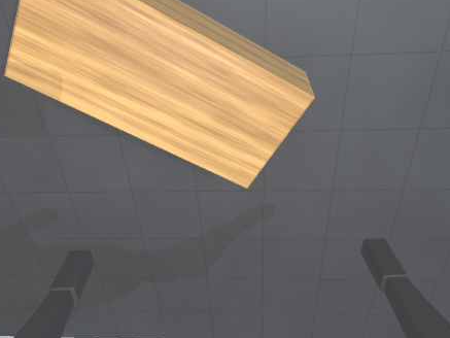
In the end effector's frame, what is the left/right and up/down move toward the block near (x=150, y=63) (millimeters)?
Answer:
27 mm to the left, then 66 mm up
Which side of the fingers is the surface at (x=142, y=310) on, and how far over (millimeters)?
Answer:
58 mm to the left
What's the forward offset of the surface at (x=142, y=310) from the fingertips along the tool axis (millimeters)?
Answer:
about 76 mm
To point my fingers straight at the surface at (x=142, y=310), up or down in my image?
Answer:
down
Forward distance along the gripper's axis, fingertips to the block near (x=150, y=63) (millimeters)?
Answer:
about 25 mm
